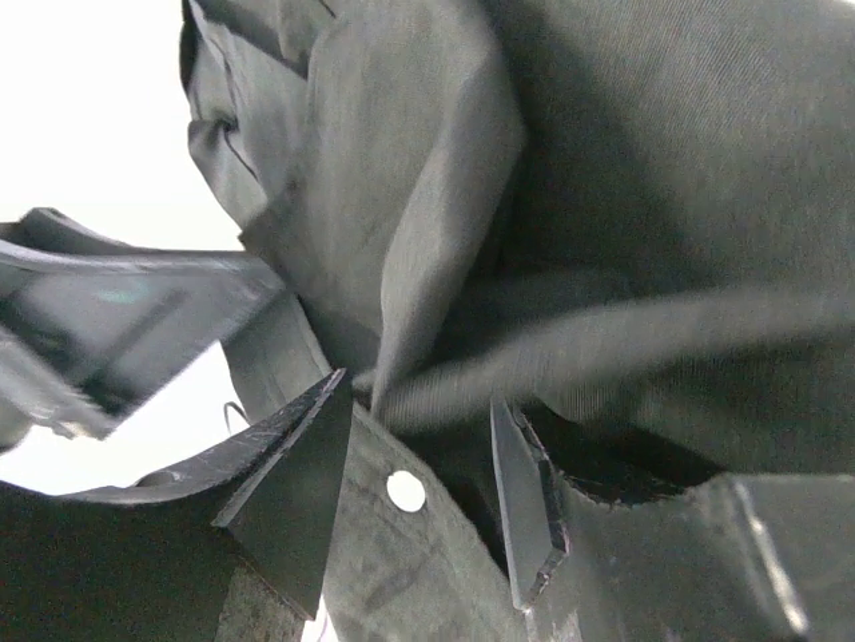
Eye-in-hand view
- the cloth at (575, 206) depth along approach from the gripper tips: 1.2 cm
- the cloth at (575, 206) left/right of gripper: right
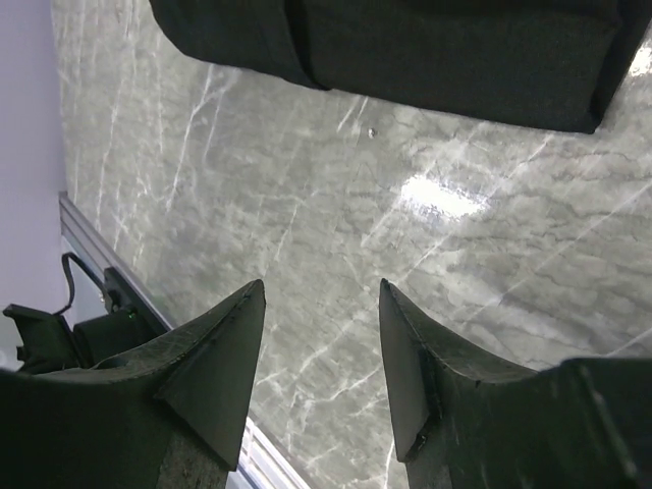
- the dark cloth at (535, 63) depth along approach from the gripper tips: 5.6 cm
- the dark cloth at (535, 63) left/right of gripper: right
